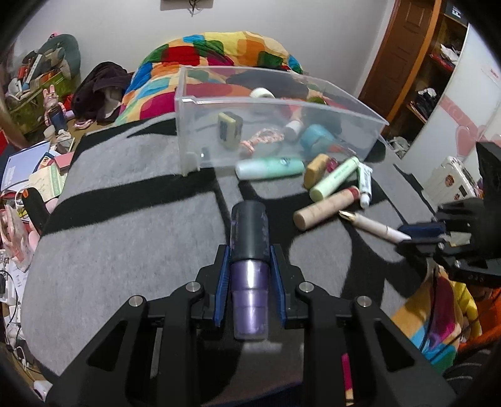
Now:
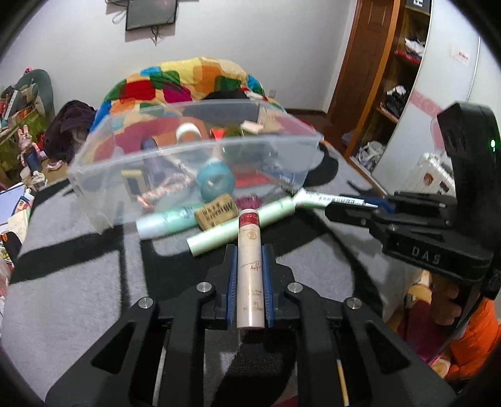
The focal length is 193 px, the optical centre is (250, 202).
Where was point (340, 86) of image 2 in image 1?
[372, 78]
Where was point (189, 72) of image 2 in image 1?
[234, 44]
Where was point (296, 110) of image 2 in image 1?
hidden
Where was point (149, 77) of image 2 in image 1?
[192, 44]
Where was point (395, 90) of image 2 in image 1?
[426, 91]
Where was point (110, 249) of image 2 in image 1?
[204, 189]
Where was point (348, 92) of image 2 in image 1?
[379, 85]
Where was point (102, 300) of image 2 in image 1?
[200, 242]
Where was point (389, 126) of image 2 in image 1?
[417, 125]
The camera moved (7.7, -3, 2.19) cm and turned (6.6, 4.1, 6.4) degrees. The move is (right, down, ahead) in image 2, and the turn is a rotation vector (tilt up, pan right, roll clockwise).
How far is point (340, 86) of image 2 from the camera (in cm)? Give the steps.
In image 1: (372, 78)
Lens distortion: too large to triangulate
Depth by eye ≈ 184.1 cm
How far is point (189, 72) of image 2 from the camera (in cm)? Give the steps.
In image 1: (234, 44)
Lens distortion: too large to triangulate
Depth by eye ≈ 69.4 cm
